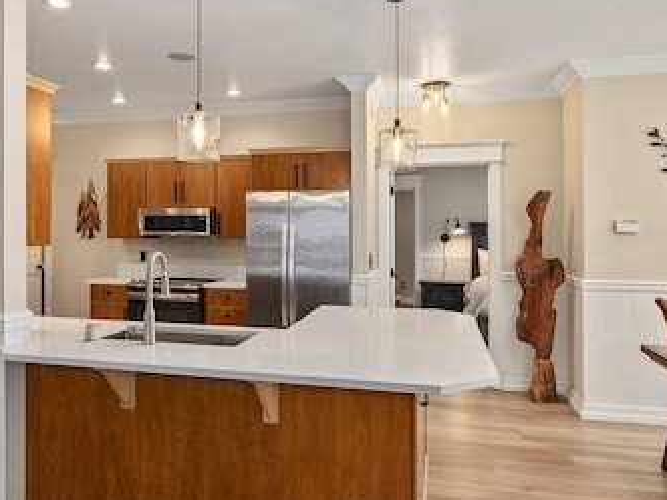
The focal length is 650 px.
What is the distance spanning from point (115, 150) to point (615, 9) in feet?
14.7

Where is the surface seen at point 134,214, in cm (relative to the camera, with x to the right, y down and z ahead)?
(-193, -34, 609)

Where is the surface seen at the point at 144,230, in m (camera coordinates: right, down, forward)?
(-1.79, -0.18, 5.94)

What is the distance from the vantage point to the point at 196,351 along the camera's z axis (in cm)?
248

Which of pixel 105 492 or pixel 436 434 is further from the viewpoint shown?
pixel 436 434

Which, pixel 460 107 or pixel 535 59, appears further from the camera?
pixel 460 107

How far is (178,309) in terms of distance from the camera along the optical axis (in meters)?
5.62

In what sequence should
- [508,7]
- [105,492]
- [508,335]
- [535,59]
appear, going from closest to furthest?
[105,492] → [508,7] → [535,59] → [508,335]

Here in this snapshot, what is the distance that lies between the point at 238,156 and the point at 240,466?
13.1ft

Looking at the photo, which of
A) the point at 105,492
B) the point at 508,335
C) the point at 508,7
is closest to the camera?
the point at 105,492

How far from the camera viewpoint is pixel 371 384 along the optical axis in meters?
2.10

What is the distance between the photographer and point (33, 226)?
321 centimetres

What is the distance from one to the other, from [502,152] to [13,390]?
14.6 ft

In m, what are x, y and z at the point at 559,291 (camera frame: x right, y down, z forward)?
(1.85, 0.35, 5.60)

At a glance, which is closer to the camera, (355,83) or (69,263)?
(355,83)

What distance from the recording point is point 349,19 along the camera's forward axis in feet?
12.5

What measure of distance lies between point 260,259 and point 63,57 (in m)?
2.11

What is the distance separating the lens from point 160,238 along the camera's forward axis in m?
6.28

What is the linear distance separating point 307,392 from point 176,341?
0.98 meters

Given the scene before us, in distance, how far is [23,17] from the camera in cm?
265

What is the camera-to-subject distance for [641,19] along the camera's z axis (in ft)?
13.2

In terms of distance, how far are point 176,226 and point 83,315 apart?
1.48 metres

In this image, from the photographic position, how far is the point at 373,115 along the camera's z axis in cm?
540
